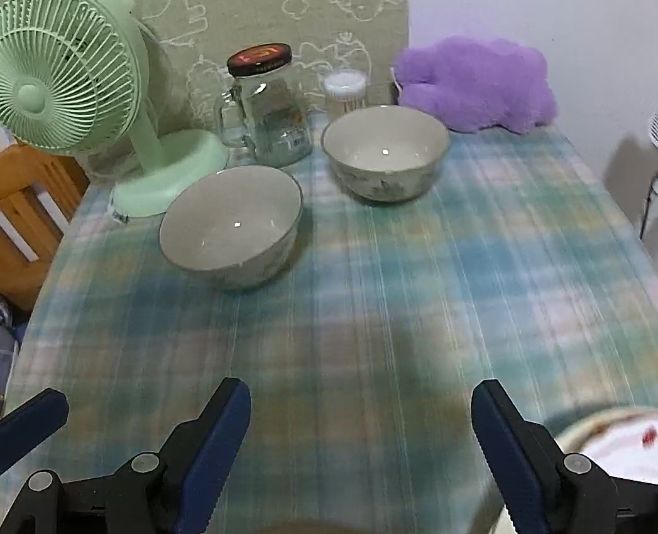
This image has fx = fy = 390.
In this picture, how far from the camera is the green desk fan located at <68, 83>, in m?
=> 0.254 m.
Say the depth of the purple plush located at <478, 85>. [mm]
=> 419 mm.
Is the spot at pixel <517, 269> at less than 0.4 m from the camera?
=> Yes.
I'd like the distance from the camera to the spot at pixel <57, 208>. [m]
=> 0.611 m.
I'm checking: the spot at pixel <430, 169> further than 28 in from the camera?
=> No.
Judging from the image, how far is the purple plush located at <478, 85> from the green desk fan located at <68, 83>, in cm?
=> 44.8 cm.
